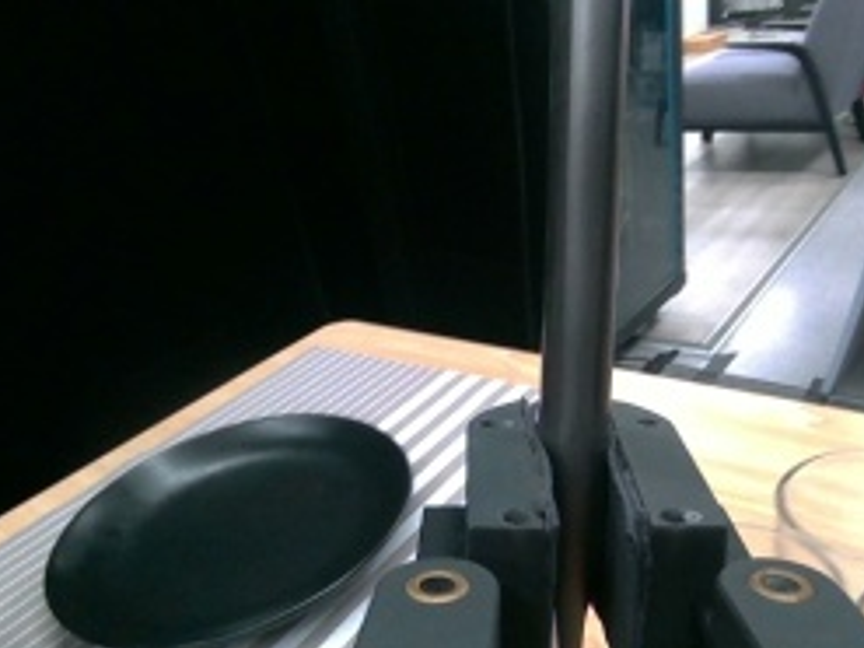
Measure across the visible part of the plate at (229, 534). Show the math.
Real span ≈ 20.6 cm
Edges: (42, 583), (407, 485)
Apparent span = sqrt((407 - 42)^2 + (583 - 485)^2) = 378 px
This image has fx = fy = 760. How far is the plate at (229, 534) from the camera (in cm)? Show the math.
Distance = focal length * real span / apparent span = 760 * 20.6 / 378 = 41.4 cm
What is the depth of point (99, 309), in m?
1.191
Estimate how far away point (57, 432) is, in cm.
116.3
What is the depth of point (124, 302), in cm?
122.3
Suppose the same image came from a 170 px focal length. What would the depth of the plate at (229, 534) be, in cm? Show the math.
Distance = focal length * real span / apparent span = 170 * 20.6 / 378 = 9.3 cm
